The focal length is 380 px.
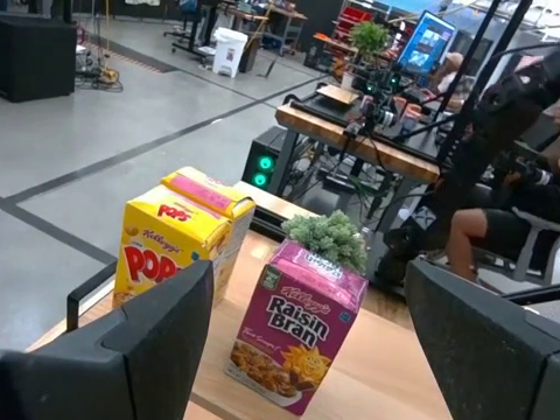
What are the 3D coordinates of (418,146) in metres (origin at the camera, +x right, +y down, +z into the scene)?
(0.658, -0.303, 1.797)

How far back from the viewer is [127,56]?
4.694 m

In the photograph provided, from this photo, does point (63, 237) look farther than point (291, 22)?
No

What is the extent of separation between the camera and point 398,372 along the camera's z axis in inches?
14.90

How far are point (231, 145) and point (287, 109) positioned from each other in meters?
1.646

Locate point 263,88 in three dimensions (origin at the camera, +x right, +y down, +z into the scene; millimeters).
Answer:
(-232, -1671, 5193)

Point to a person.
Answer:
(558, 175)

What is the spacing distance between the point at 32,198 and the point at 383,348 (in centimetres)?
208.5

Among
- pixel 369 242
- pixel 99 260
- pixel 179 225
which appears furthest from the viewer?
pixel 99 260

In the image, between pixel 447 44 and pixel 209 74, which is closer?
pixel 447 44

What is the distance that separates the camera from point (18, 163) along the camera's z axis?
7.090ft

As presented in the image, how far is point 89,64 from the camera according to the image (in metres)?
3.554

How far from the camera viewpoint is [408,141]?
183.0cm

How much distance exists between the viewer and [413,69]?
2.908 meters

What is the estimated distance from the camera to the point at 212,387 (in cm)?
30.4

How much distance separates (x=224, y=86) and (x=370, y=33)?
3030 millimetres

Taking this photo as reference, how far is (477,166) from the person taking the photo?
61.0 cm

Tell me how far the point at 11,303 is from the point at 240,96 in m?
3.891
